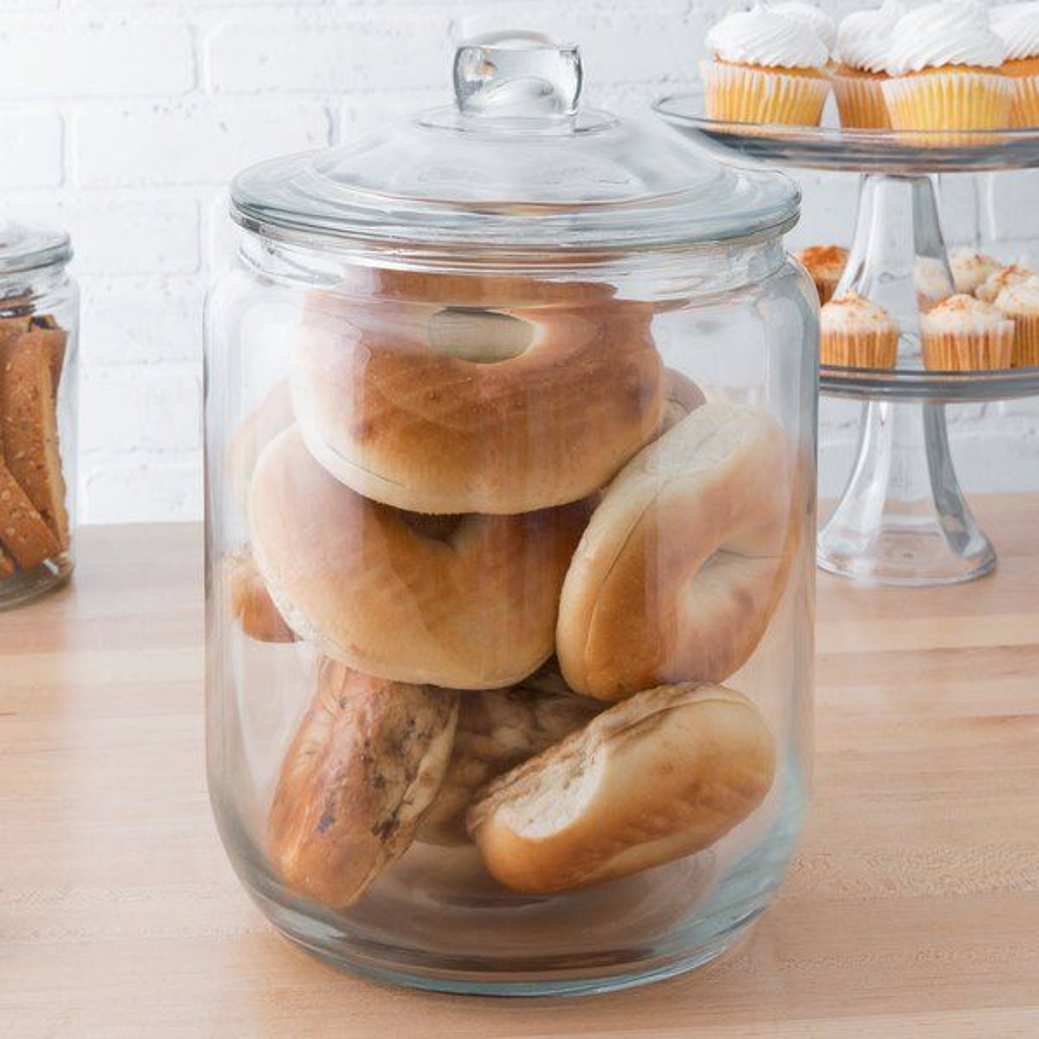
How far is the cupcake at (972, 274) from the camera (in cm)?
143.4
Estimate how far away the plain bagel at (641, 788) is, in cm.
82.1
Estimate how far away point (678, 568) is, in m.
0.831
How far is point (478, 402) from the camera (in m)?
0.823
